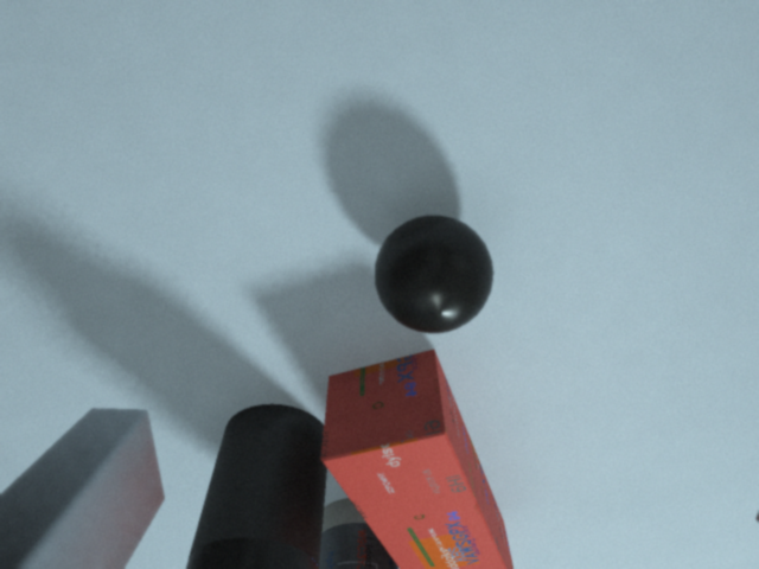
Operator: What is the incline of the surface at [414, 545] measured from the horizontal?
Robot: 0 degrees
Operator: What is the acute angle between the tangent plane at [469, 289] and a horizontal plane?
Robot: 34 degrees
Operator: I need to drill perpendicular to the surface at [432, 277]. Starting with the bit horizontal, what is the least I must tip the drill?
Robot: 55 degrees
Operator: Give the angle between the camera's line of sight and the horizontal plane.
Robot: 53 degrees
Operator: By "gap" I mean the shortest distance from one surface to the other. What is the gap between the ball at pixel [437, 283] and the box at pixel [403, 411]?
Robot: 3.4 cm
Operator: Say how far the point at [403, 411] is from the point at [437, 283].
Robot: 6.9 cm
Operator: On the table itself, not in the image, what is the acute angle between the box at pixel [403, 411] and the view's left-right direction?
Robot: 70 degrees
